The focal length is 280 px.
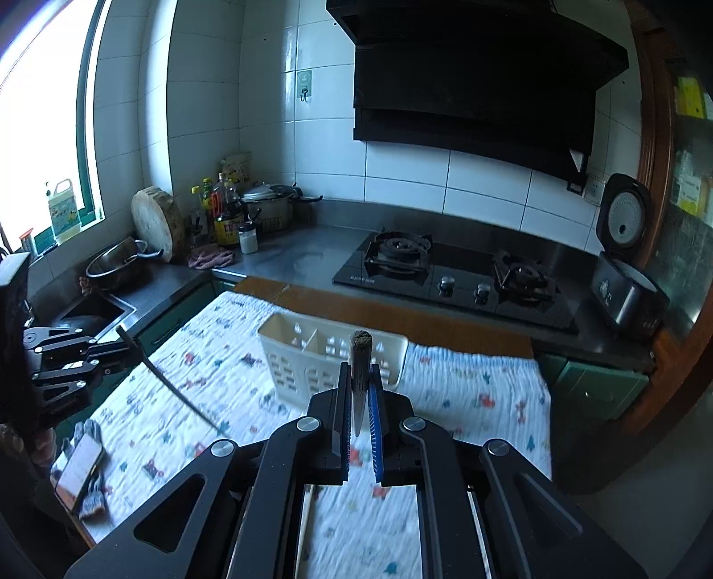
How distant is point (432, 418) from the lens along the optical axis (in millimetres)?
395

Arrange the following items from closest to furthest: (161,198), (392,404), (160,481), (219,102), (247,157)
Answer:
1. (392,404)
2. (160,481)
3. (161,198)
4. (219,102)
5. (247,157)

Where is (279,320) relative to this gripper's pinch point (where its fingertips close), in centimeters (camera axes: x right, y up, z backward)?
(-11.2, 1.1, -26.1)

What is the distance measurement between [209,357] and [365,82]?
3.206 feet

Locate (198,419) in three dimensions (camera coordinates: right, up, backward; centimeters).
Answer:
(-25.7, -19.0, -36.7)

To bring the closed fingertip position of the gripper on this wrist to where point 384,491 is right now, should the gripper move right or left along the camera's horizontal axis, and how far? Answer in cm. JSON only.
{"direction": "right", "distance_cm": 3.7}

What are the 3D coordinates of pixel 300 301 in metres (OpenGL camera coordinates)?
(-0.135, 0.004, -0.665)

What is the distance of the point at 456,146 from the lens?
80.5cm

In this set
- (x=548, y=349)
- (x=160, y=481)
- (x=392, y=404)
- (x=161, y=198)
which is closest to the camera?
(x=392, y=404)

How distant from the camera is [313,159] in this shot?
1.056 meters

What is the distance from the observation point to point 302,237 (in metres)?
1.044

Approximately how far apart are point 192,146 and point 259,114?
35.4cm

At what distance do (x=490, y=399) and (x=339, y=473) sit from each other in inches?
17.79

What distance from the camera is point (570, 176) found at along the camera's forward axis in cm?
68.2

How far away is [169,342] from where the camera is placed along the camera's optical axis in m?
0.515

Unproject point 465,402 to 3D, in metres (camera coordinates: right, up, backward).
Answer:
(0.188, -0.170, -0.420)

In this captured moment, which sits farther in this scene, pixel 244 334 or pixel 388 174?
pixel 388 174

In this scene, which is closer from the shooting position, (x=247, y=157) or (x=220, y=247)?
(x=220, y=247)

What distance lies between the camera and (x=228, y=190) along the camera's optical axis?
87.3 centimetres

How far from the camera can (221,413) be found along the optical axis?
1.255 feet

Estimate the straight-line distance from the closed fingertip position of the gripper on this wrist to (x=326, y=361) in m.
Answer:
0.193

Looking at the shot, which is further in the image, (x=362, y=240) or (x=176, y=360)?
(x=362, y=240)

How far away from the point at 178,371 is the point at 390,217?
0.923m

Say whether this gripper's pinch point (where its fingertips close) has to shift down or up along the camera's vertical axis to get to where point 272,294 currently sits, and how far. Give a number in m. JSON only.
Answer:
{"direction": "up", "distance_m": 0.060}

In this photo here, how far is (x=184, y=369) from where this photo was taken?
45.5 centimetres

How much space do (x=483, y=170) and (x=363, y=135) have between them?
0.465 metres

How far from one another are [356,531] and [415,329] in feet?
1.403
